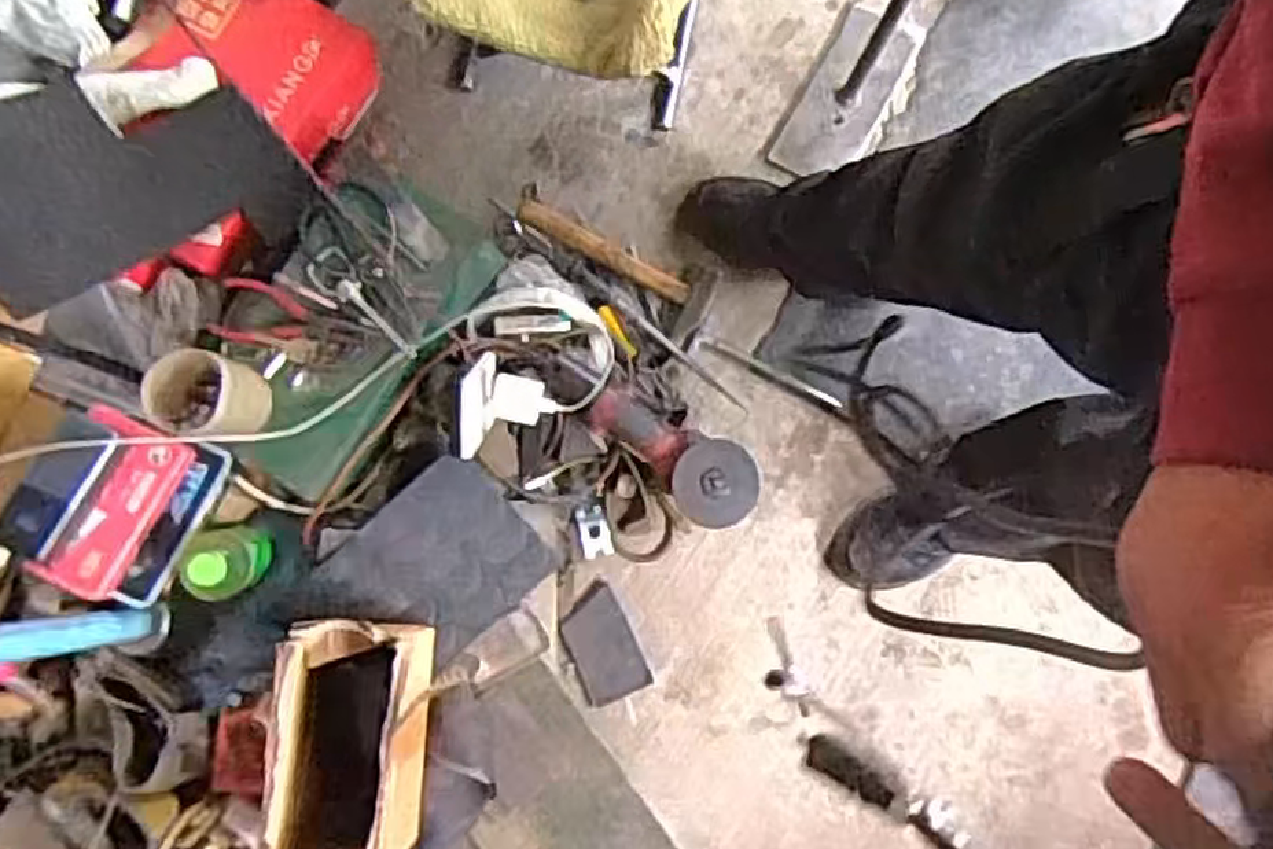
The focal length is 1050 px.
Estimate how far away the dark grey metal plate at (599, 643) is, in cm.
113.0
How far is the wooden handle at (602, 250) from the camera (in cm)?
121.5
